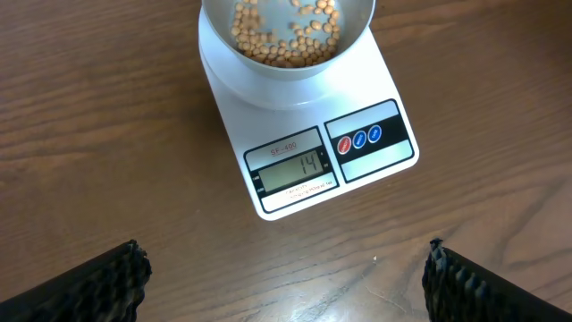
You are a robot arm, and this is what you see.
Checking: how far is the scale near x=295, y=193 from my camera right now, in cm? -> 24.3 cm
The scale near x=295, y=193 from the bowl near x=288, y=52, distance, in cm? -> 11.3 cm
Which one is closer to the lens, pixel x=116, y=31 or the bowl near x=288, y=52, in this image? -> the bowl near x=288, y=52
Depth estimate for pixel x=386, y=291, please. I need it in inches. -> 9.9 in
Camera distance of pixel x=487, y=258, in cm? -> 25.8 cm
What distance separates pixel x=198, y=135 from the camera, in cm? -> 26.2 cm
